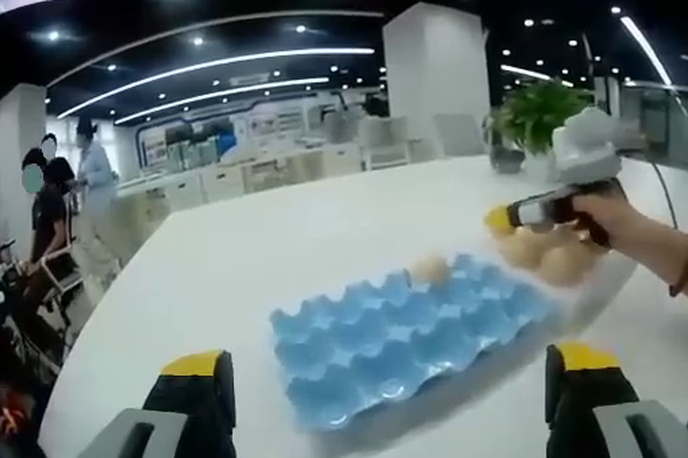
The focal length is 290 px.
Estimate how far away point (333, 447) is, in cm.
14.8
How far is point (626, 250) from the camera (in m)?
0.21
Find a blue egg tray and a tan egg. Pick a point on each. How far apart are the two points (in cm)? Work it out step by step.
Blue egg tray: at (360, 351), depth ≈ 20.1 cm
Tan egg: at (429, 270), depth ≈ 28.4 cm
Offset in the image plane ≈ 8.0 cm
Depth offset = 28.4 - 20.1 = 8.3 cm
Straight-line distance = √(offset in the image plane² + depth offset²) = √(8.0² + 8.3²) = 11.5 cm
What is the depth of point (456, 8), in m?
3.13
